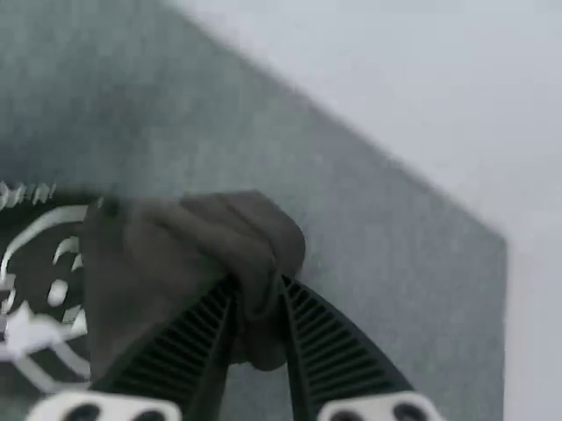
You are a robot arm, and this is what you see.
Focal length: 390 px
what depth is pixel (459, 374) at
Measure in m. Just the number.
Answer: 0.461
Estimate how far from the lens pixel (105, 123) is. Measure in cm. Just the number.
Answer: 33.7
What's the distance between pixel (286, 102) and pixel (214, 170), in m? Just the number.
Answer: 0.133
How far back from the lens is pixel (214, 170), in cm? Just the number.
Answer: 37.6
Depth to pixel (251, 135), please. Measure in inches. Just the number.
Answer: 16.2
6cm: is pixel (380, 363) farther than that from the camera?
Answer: yes
